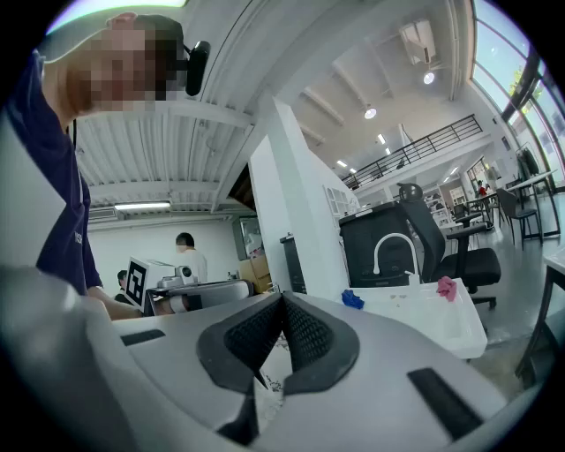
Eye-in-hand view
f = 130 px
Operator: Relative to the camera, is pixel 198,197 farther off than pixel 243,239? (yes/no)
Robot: yes
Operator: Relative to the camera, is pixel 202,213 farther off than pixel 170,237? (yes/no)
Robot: yes
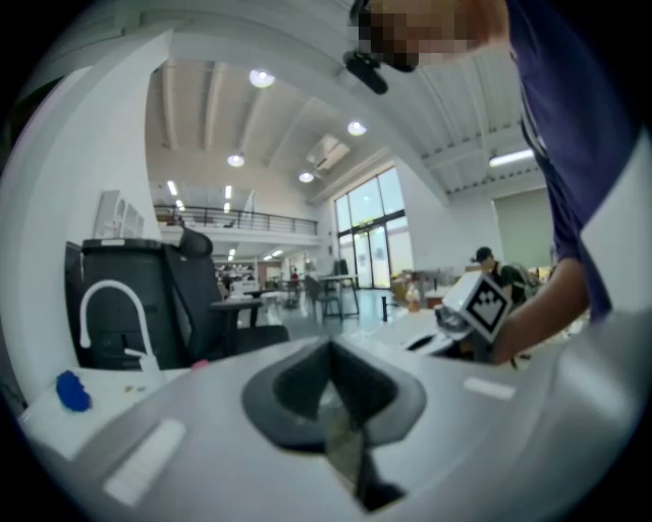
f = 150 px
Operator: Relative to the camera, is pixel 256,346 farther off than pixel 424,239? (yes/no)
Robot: no
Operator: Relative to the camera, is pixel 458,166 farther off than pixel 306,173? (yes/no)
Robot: no
